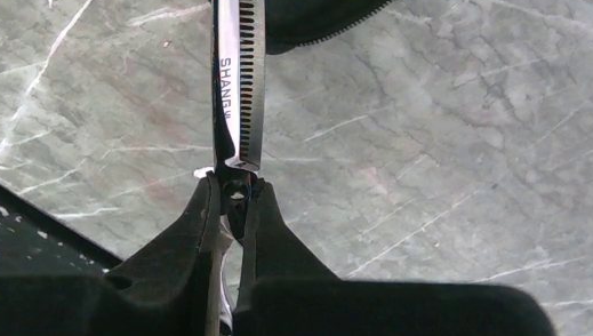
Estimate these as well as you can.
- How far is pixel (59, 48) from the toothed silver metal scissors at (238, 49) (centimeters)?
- Just about 10.1cm.
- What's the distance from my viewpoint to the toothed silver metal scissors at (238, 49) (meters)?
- Depth: 0.123m.
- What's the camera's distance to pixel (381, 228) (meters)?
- Around 0.282m.
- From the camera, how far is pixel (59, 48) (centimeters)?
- Roughly 18.4cm from the viewpoint.
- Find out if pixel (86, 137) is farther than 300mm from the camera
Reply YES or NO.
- NO
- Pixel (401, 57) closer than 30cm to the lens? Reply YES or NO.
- YES
